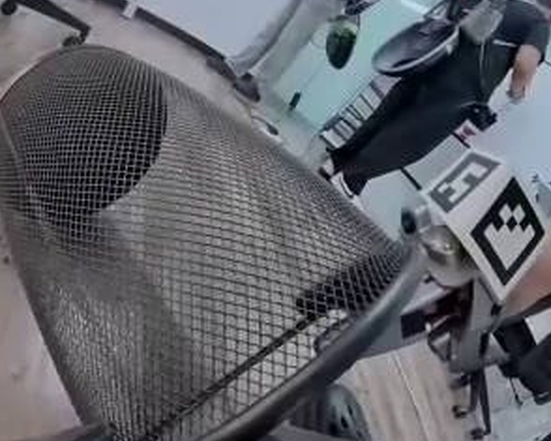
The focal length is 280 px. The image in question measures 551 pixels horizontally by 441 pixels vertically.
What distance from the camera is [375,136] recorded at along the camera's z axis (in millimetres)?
1765

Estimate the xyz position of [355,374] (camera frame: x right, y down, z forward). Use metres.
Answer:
(0.178, 0.296, 0.540)

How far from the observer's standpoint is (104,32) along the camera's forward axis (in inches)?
43.84

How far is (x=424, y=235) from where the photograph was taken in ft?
0.789

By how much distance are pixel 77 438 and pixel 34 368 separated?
0.169m

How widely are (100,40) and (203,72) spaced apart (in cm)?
83.8

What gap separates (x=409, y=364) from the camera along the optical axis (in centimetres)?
87.3

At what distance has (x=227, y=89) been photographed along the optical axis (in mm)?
1830

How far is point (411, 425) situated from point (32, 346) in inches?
32.37

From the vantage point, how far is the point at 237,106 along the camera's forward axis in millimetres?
1572

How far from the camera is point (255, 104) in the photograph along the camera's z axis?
2.112 m

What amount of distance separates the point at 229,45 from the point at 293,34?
0.593 metres

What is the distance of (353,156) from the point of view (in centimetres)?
184.7

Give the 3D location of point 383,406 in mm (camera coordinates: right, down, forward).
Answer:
(259, 376, 550)

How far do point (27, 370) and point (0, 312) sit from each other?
0.058 m

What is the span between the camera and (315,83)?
320.2 cm

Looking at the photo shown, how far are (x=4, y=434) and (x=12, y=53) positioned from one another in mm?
798

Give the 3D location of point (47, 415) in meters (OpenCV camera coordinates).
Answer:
(-0.160, 0.142, 0.128)
